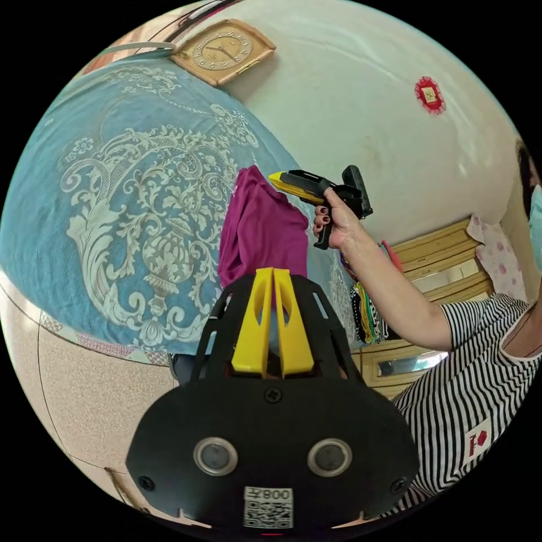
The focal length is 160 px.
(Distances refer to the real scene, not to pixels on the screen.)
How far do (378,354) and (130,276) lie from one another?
251.3 centimetres

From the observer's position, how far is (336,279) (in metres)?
1.000

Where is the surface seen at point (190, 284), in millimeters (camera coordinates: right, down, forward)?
(-145, 14, 259)

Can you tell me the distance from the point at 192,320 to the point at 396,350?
2.421 meters

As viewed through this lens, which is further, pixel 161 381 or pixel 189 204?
pixel 161 381

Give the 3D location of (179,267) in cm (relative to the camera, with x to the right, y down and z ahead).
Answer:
(-16.4, -1.6, 25.2)

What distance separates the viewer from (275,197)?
526 mm

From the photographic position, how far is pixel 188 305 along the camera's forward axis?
243 millimetres

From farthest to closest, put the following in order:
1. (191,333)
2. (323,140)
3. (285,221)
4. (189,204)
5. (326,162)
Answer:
(326,162) > (323,140) > (285,221) > (189,204) > (191,333)

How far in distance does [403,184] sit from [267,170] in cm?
153.8

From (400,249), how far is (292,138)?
2147mm

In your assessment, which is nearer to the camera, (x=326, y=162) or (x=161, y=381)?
(x=161, y=381)

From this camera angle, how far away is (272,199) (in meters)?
0.519

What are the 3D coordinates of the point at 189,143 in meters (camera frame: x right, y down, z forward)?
(-0.242, -0.387, 0.325)

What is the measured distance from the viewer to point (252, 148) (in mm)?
611

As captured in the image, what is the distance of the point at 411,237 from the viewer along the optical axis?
1.859 metres

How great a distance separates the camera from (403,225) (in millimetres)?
1673

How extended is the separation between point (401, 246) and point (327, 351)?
2738 millimetres

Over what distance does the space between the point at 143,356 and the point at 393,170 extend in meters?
2.377

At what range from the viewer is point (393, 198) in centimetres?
134.1

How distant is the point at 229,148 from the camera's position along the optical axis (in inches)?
18.61

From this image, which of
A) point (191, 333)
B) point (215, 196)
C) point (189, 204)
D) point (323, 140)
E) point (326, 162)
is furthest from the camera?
point (326, 162)

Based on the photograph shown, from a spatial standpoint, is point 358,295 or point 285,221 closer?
point 285,221
